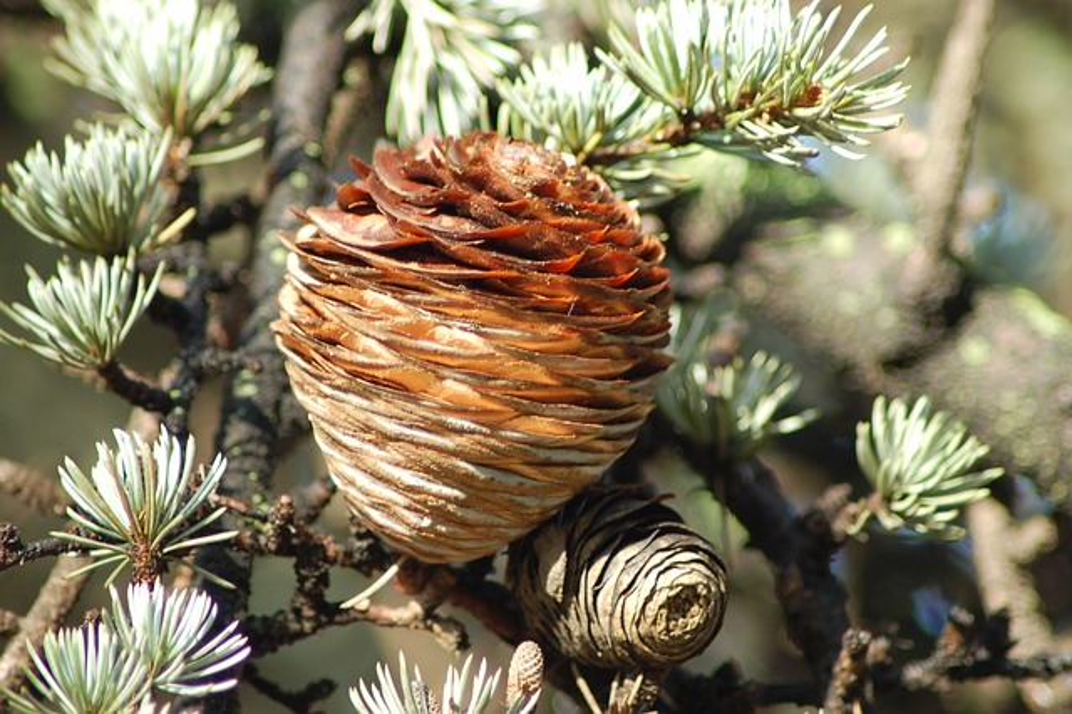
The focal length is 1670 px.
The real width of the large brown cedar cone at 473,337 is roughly 6 cm.
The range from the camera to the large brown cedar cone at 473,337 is 24 cm.
